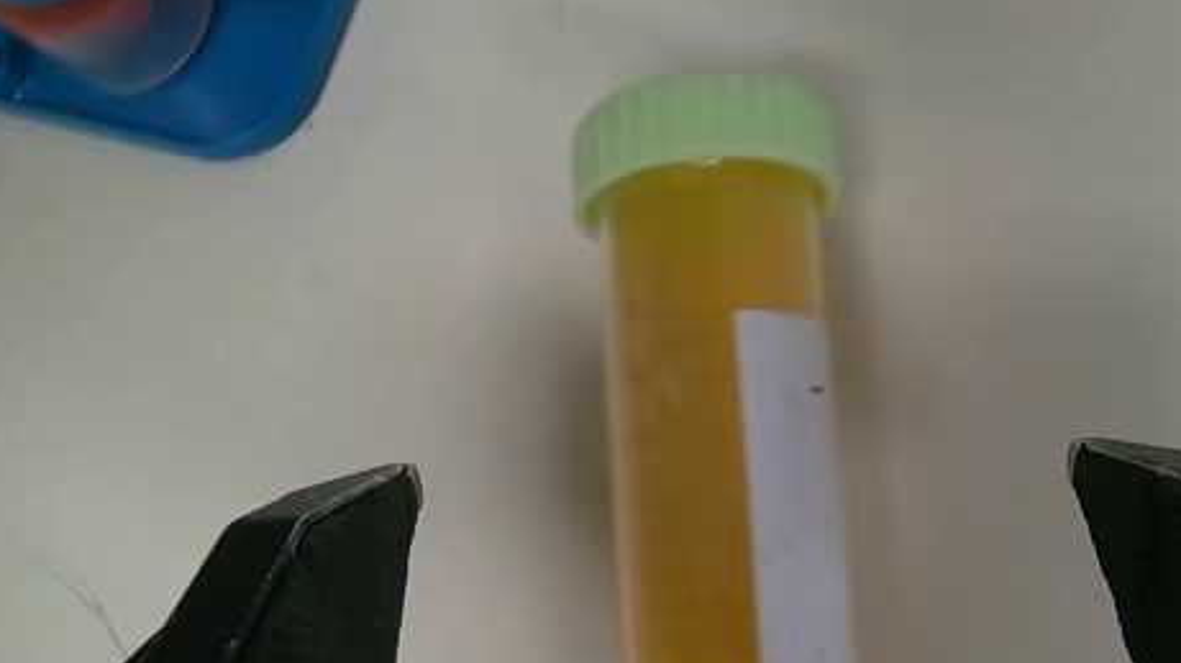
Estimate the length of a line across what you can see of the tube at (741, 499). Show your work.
Real span ≈ 2.7 cm
Edge pixels: (617, 506), (842, 495)
Apparent span = √((842 - 617)² + (506 - 495)²) = 225 px
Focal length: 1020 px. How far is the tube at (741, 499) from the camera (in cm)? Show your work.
Distance = focal length · real span / apparent span = 1020 · 2.7 / 225 = 12.2 cm
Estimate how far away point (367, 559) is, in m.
0.09
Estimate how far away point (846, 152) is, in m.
0.15
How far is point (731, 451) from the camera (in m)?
0.12
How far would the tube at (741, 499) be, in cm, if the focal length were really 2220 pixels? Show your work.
Distance = focal length · real span / apparent span = 2220 · 2.7 / 225 = 26.6 cm
